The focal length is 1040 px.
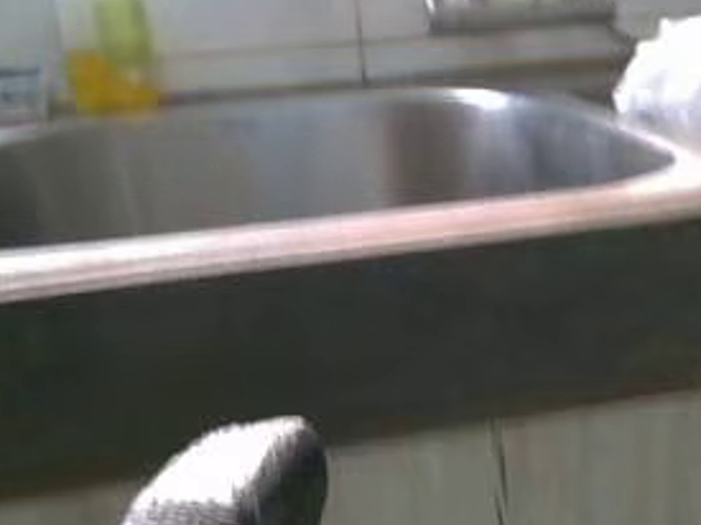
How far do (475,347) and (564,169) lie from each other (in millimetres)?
337

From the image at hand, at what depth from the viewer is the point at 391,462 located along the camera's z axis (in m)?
0.451

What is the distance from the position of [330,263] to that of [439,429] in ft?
0.308

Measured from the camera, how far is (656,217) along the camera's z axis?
427 mm

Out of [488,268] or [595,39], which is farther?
[595,39]

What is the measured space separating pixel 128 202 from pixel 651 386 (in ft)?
1.727

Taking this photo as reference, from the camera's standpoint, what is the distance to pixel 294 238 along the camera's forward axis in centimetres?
43.4

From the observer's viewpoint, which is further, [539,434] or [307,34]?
[307,34]

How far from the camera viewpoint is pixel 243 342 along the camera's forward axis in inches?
16.14

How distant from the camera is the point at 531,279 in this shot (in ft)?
1.384

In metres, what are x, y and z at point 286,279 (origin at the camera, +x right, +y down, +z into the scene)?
(-0.024, 0.007, 0.406)

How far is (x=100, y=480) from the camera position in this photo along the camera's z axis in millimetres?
427

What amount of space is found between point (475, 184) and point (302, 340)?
45.2 cm

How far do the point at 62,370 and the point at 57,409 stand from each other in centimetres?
1.6

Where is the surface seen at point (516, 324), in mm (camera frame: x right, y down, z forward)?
(69, 26, 426)

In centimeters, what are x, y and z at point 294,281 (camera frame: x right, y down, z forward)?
(-2.1, 0.8, 40.7)

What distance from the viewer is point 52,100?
0.897 meters

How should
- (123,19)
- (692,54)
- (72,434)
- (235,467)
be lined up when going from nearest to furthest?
(235,467) → (72,434) → (692,54) → (123,19)

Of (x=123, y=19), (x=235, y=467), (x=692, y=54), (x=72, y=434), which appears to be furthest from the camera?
(x=123, y=19)

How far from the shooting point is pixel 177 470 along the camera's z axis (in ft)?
0.281

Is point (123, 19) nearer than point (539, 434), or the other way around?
point (539, 434)

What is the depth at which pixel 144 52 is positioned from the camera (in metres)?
0.860

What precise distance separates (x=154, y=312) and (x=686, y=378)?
0.764ft
